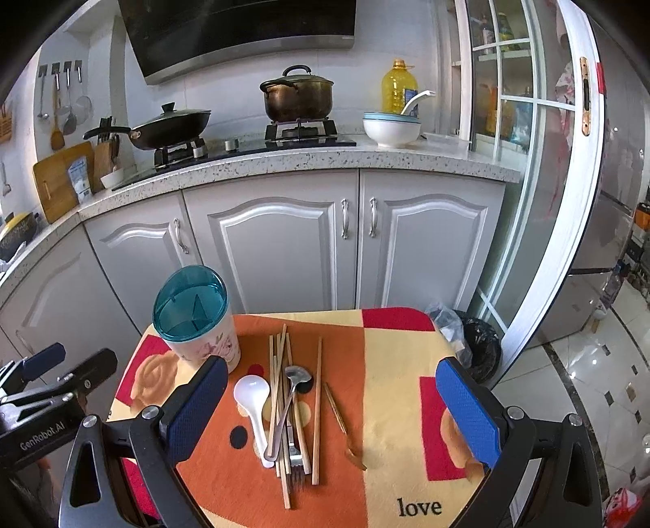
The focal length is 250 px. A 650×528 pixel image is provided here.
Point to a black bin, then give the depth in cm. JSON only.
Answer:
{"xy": [479, 349], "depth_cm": 70.7}

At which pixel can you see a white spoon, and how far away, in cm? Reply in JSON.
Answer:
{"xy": [254, 400], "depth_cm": 32.4}

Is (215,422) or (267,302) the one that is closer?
(215,422)

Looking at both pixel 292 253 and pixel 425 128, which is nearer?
pixel 292 253

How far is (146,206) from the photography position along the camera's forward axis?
52.7 centimetres

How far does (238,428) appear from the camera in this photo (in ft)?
0.96

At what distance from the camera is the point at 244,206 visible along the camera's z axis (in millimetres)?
574

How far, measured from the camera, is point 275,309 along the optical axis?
793 mm

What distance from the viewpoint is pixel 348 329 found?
1.426ft

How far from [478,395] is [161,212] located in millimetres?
733

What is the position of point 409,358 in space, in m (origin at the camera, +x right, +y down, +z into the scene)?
(0.132, 0.113, 0.377)

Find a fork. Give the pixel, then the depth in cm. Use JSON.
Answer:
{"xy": [293, 455], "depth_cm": 26.4}

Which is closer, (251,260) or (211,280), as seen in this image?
(211,280)

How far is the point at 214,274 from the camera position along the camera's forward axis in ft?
1.12

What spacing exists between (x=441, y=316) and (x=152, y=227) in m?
0.93

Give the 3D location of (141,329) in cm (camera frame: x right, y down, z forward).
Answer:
(-78.8, 17.2, 83.6)

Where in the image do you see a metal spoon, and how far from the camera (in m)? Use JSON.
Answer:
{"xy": [291, 392], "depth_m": 0.330}

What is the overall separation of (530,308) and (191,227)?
0.97 m

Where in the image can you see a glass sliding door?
(549, 203)

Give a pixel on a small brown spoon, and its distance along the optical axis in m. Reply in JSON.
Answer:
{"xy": [343, 427], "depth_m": 0.295}

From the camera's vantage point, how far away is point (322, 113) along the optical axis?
0.64 m

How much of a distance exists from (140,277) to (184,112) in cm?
57.1

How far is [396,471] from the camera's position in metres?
0.24
